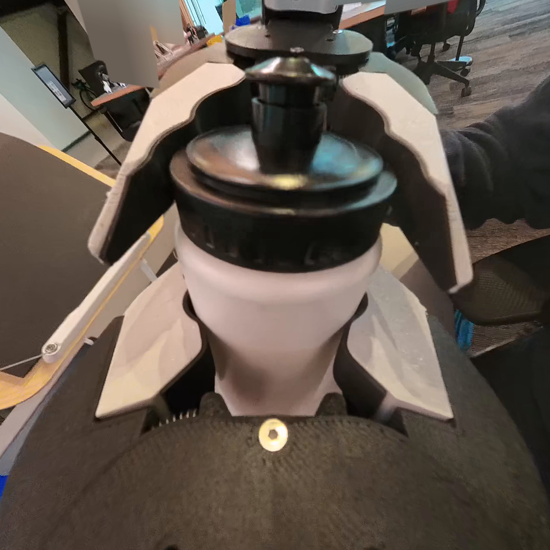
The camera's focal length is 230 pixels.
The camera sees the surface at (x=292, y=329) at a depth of 6.8 centimeters.
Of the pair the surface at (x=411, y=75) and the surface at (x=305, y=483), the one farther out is the surface at (x=411, y=75).
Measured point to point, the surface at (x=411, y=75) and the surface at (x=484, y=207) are 25.8 centimeters apart.
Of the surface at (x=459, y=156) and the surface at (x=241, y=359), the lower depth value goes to the surface at (x=241, y=359).
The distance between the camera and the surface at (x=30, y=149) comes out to 36.0 centimeters.
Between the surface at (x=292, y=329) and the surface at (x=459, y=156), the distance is 29.8 centimeters.
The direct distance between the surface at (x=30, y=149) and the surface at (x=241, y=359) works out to 51.5 centimeters.
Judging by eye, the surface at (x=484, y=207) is 27.5 centimeters from the camera.
